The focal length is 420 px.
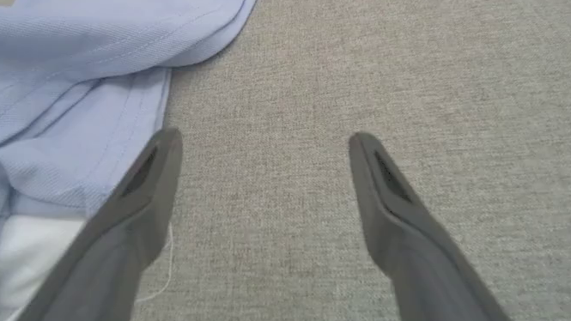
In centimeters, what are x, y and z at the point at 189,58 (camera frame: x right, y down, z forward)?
(-5.1, -5.4, 21.8)

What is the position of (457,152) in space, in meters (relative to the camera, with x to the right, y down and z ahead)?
(0.064, -0.004, 0.166)

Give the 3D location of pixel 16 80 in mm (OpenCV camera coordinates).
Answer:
(-122, -36, 180)

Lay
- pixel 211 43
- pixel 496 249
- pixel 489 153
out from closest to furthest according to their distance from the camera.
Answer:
1. pixel 496 249
2. pixel 489 153
3. pixel 211 43

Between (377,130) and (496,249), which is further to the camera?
(377,130)

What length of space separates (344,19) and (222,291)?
155 mm

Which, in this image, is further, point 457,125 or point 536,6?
point 536,6

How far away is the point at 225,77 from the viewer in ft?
0.705

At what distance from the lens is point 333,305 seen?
0.451 ft

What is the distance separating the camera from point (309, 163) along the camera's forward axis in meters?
0.173

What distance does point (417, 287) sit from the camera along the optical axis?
7.7 centimetres

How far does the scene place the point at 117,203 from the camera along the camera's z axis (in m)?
0.084

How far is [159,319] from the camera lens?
0.145m

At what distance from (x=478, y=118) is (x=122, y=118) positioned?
152mm

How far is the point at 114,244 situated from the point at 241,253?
81 millimetres

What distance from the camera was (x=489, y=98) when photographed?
0.178 meters

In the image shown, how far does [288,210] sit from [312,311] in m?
0.037

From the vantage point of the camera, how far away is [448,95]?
18.2 cm

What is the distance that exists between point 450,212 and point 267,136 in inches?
3.04

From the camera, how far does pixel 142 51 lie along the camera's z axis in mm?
199

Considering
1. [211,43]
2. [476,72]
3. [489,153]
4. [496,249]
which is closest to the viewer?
[496,249]

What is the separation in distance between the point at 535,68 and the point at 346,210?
0.347ft
